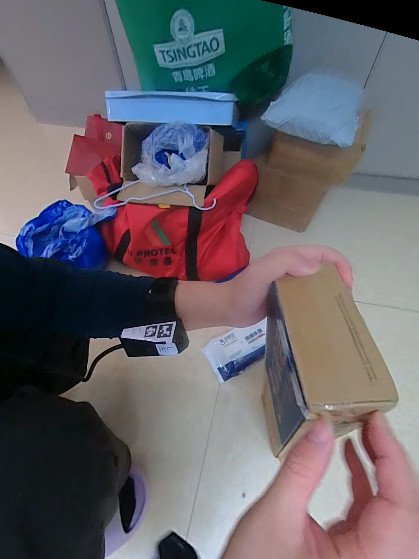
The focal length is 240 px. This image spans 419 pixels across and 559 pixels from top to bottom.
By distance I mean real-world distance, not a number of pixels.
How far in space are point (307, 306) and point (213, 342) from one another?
43.9 cm

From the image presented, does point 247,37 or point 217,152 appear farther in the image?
point 217,152

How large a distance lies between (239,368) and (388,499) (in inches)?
18.70

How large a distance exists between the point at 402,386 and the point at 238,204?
61.0 cm

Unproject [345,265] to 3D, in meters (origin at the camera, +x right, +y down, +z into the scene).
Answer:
(0.121, -0.012, 0.212)

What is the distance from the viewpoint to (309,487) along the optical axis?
135 millimetres

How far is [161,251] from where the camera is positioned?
2.360 ft

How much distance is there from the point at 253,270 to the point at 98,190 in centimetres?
63.7

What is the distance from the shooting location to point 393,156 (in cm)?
79.7

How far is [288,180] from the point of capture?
0.716 meters

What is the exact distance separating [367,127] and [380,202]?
0.409m

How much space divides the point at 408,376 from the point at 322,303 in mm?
587

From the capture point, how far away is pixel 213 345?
60.7 centimetres

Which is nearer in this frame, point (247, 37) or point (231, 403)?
point (247, 37)

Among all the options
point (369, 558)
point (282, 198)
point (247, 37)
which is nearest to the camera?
point (369, 558)

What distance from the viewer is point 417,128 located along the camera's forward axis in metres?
0.721

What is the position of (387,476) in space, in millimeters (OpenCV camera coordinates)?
(96, 106, 129)

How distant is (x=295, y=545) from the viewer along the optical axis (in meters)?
0.125

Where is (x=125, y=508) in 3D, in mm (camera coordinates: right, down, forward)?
(-160, 435, 454)

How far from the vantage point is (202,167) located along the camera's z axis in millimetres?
571

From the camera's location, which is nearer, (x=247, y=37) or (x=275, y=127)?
(x=247, y=37)

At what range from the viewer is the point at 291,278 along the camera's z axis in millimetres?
209

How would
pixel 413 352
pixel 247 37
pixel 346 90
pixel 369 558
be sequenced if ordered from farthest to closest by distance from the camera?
pixel 413 352
pixel 346 90
pixel 247 37
pixel 369 558
